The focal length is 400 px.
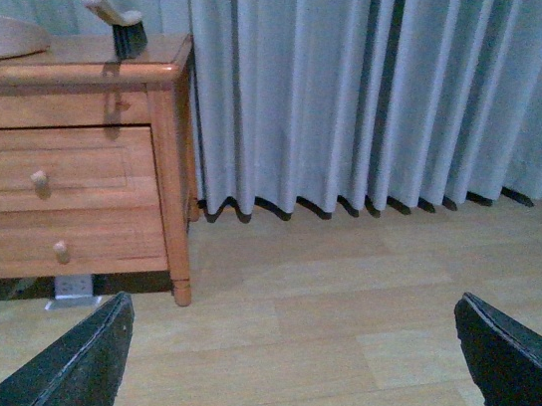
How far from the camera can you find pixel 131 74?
0.595 metres

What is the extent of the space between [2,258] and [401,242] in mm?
954

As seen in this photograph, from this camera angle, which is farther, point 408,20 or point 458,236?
point 458,236

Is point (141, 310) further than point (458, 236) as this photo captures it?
No

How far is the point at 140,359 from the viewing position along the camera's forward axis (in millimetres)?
748

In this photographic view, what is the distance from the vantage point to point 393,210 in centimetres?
125.6

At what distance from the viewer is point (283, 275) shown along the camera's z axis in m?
0.989

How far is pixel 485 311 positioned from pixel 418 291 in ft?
3.026

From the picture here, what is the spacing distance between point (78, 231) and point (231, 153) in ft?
1.443

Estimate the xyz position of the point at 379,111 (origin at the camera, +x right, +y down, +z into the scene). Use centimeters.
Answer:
(27.4, -23.1, 102.6)

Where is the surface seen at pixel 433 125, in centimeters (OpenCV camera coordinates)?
(42.6, -20.2, 105.6)

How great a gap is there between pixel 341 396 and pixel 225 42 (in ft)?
2.560

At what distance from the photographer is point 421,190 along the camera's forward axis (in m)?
1.164

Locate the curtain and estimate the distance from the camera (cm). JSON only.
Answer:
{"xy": [359, 86], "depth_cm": 99.3}

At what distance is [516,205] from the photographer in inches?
50.44

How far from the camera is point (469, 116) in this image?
1.056 metres

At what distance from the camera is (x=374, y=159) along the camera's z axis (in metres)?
1.094

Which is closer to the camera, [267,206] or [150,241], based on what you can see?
[150,241]
